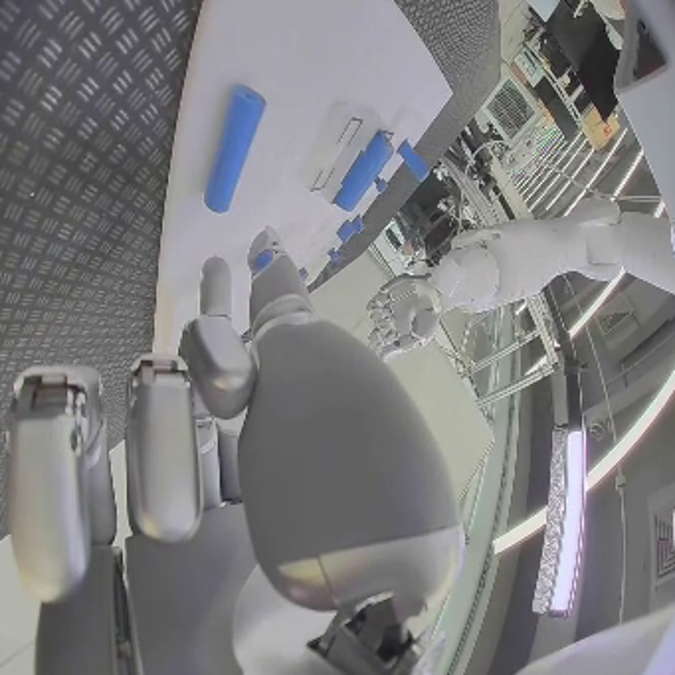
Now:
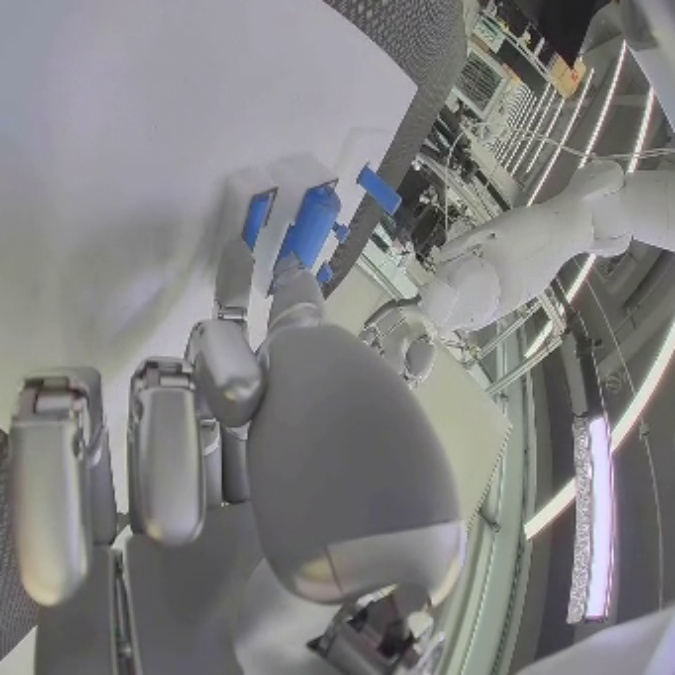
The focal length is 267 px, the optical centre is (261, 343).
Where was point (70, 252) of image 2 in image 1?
[268, 92]
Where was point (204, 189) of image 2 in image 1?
[326, 102]
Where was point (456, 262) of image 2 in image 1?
[464, 249]
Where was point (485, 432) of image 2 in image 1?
[470, 437]
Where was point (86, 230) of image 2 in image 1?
[279, 86]
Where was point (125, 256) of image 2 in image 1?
[283, 116]
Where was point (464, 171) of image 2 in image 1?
[482, 183]
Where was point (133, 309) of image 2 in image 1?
[267, 158]
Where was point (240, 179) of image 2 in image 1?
[343, 106]
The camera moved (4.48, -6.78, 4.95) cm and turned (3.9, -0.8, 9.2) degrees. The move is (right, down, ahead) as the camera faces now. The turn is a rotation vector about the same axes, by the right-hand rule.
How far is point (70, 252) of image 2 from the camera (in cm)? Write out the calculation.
Match in image 1: (268, 92)
Lens distortion: too large to triangulate
Depth by eye: about 6.4 cm
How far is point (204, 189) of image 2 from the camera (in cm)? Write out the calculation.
Match in image 1: (326, 102)
Lens distortion: too large to triangulate
Depth by eye: about 9.4 cm
